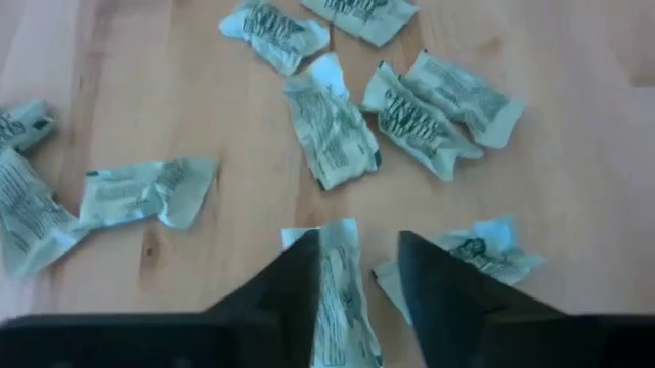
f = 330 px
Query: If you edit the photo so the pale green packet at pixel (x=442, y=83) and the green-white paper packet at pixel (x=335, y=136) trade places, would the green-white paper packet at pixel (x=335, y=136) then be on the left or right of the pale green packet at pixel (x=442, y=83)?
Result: right
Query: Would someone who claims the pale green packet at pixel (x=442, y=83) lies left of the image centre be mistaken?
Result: yes
